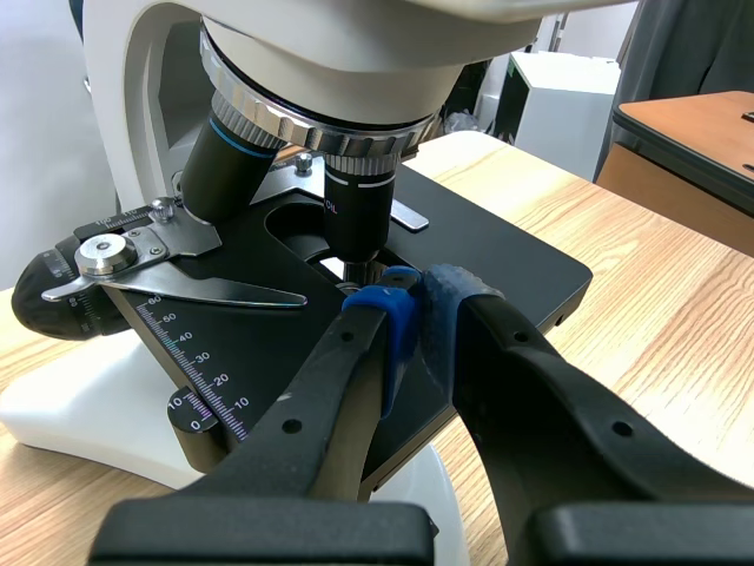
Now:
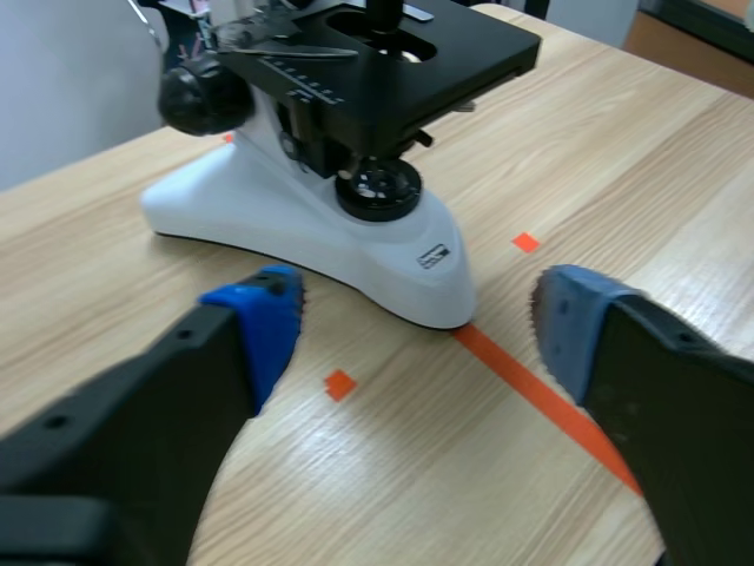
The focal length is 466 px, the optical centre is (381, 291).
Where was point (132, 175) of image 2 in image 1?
[18, 336]
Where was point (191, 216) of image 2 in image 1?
[69, 433]
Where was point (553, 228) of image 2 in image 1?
hidden
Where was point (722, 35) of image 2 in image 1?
[702, 177]
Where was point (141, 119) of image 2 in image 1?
[96, 210]
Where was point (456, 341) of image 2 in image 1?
out of view
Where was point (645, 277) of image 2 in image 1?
hidden
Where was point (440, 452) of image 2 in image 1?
out of view
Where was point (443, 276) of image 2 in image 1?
out of view
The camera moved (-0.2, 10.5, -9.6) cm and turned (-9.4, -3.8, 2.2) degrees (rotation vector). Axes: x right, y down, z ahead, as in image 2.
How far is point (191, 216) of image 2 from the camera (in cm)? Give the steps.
Same point in image 1: (69, 433)
Lens distortion: small
With the camera's turn undone = (69, 433) rotated by (9.4, 3.8, -2.2) degrees = (126, 359)
Disparity in y = 359 - 216 = 143 px
Pixels from centre = 359 - 291 = 68 px
Depth = (focal length · move down - pixels from centre · move ahead) / disparity = (466 · 10.5 - 68 · (-9.6)) / 143 = (4893 - (-652.8)) / 143 = 5545.8 / 143 = 38.8 cm
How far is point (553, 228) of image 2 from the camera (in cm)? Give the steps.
Same point in image 1: hidden, so can't triangulate
Estimated depth ≈ 42.9 cm
